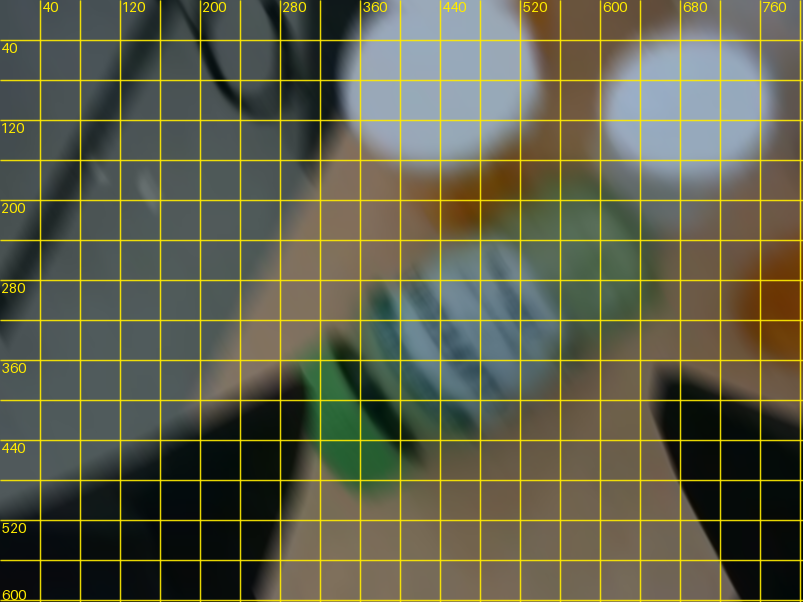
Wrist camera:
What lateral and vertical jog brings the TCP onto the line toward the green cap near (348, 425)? left 30 mm, then down 13 mm
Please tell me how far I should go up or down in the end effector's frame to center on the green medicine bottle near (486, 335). up 9 mm
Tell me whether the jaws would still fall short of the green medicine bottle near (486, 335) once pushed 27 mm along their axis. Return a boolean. false
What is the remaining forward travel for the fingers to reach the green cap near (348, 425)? around 12 mm
